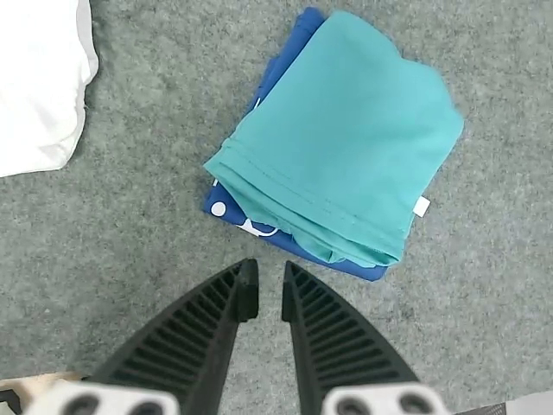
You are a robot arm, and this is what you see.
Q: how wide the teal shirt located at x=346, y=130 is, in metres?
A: Close to 0.142 m.
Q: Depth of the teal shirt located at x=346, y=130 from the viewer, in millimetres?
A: The teal shirt located at x=346, y=130 sits about 278 mm away.
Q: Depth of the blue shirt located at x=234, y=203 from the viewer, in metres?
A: About 0.274 m.
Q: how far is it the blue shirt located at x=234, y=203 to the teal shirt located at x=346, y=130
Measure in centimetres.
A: approx 9.4 cm
